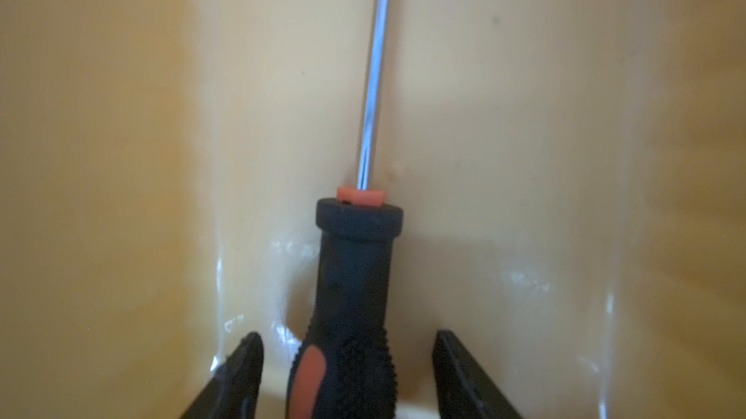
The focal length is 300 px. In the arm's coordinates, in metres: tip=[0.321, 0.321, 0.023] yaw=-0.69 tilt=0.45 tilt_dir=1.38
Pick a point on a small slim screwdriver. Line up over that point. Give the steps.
Small slim screwdriver: at (341, 393)
Spot straight below the gripper: (347, 341)
Offset right in the picture ≈ 0.001 m
Offset up in the picture ≈ -0.007 m
Picture right, in the arm's axes = (cos(yaw), sin(yaw)) = (cos(-0.69), sin(-0.69)) = (0.771, -0.637)
Picture up, in the arm's axes = (-sin(yaw), cos(yaw)) = (0.637, 0.771)
Move = offset right * picture right + offset up * picture up = 0.001 * (0.771, -0.637) + (-0.007) * (0.637, 0.771) = (-0.004, -0.006) m
Goal = tip + move = (0.321, 0.321) + (-0.004, -0.006) = (0.317, 0.315) m
Distance to move = sqrt((-0.004)^2 + (-0.006)^2) = 0.007 m
Already lined up (within 0.02 m)? 0.007 < 0.02, so yes
